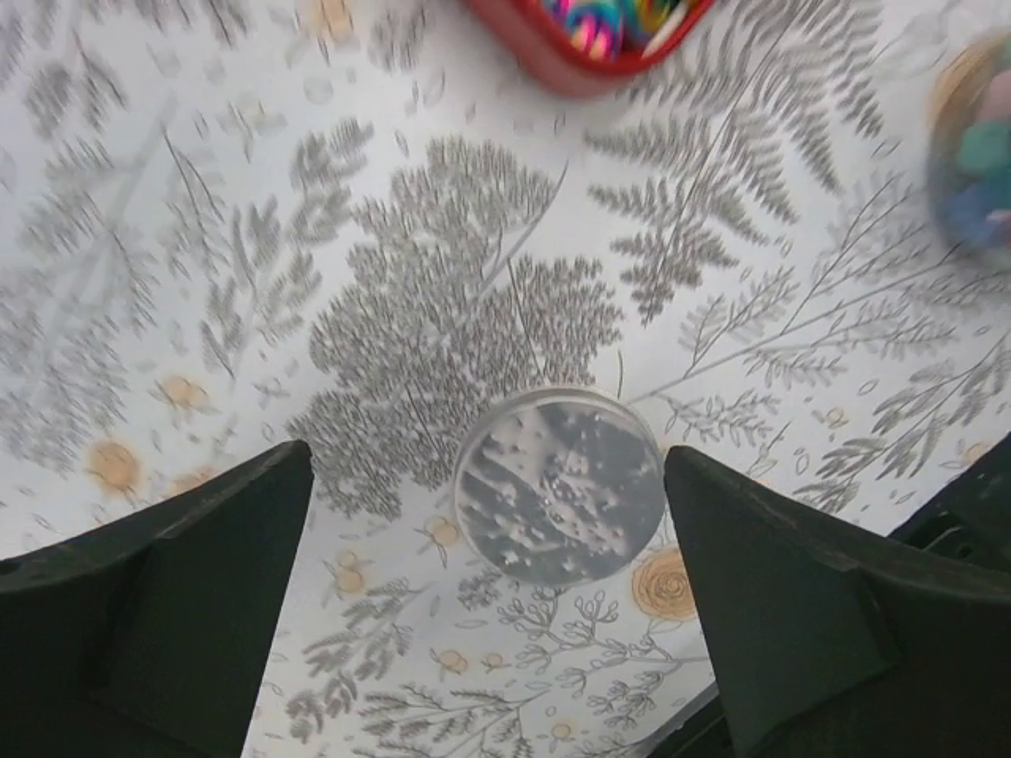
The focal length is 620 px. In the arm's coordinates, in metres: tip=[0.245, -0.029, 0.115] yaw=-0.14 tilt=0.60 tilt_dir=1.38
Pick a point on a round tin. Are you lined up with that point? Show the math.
Round tin: at (559, 501)
Where the gripper would land, going straight down: (482, 364)
Error right in the picture: about 0.032 m
Error up in the picture: about -0.057 m
Picture right, in the arm's axes = (cos(yaw), sin(yaw)) = (cos(-0.14), sin(-0.14)) = (0.990, -0.140)
Picture up, in the arm's axes = (-sin(yaw), cos(yaw)) = (0.140, 0.990)
Move = error right * picture right + error up * picture up = 0.032 * (0.990, -0.140) + (-0.057) * (0.140, 0.990) = (0.024, -0.061) m
New position = tip + move = (0.245, -0.029) + (0.024, -0.061) = (0.269, -0.090) m
Length of the move = sqrt(0.024^2 + (-0.061)^2) = 0.066 m
Lined up (within 0.02 m)? 0.066 >= 0.02, so no
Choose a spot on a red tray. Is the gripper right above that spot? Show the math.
Red tray: at (522, 22)
Where the gripper would land, going straight down: (482, 364)
Error right in the picture: about 0.011 m
Error up in the picture: about 0.104 m
Picture right, in the arm's axes = (cos(yaw), sin(yaw)) = (cos(-0.14), sin(-0.14)) = (0.990, -0.140)
Picture up, in the arm's axes = (-sin(yaw), cos(yaw)) = (0.140, 0.990)
Move = error right * picture right + error up * picture up = 0.011 * (0.990, -0.140) + 0.104 * (0.140, 0.990) = (0.025, 0.101) m
New position = tip + move = (0.245, -0.029) + (0.025, 0.101) = (0.270, 0.072) m
Length of the move = sqrt(0.025^2 + 0.101^2) = 0.104 m
Lined up (within 0.02 m)? 0.104 >= 0.02, so no
